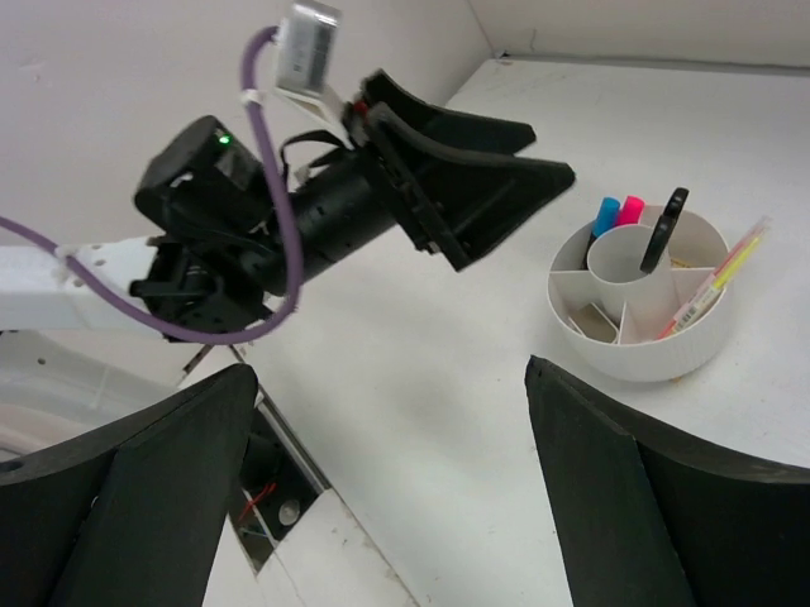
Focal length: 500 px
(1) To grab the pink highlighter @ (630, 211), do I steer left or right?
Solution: That's right.
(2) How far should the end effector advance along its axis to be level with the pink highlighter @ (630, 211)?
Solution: That'd be 26.8 cm.
